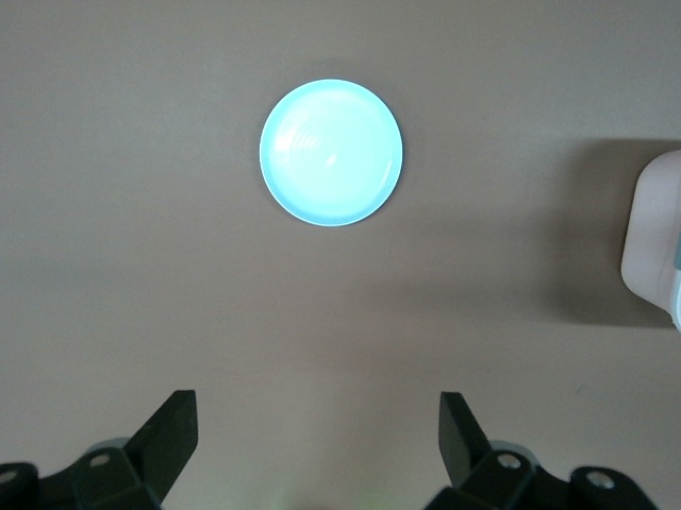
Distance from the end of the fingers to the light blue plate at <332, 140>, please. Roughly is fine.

approximately 44 centimetres

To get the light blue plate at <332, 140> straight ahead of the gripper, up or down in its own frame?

up

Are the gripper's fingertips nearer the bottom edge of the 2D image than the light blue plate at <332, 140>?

yes

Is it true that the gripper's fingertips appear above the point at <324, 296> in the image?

no

